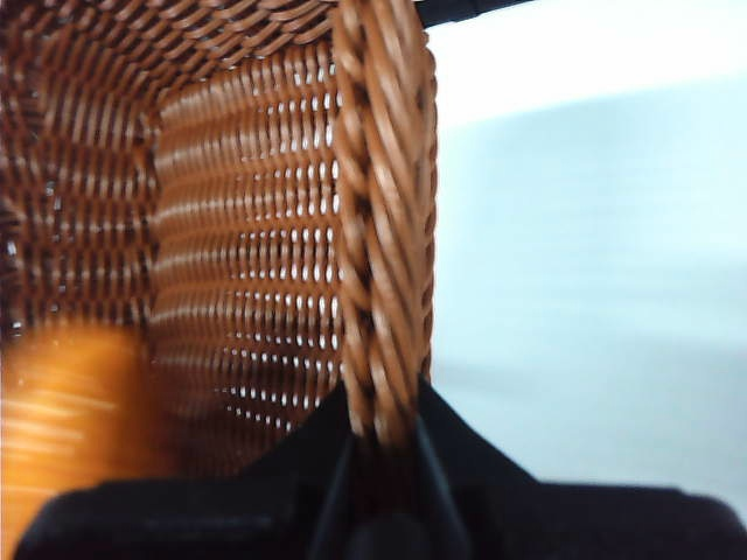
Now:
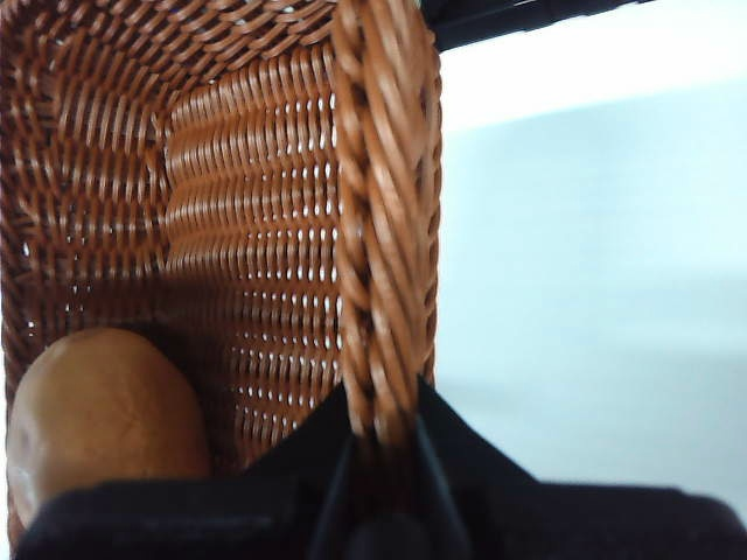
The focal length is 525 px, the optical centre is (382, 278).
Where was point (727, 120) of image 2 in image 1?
out of view
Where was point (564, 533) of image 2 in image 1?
on the gripper
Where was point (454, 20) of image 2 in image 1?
out of view
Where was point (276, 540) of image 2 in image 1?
on the gripper
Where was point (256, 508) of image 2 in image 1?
on the gripper
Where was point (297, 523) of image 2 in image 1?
on the gripper
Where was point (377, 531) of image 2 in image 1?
on the gripper
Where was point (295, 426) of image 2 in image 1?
on the gripper
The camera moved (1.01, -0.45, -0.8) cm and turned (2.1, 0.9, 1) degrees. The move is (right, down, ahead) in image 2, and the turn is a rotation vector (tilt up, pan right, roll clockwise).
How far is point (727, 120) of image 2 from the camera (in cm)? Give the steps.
Match in image 1: out of view, so can't triangulate
Estimated depth: about 30.1 cm
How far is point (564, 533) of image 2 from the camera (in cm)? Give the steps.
Match in image 1: it moves with the camera, so can't triangulate
Estimated depth: about 5.3 cm
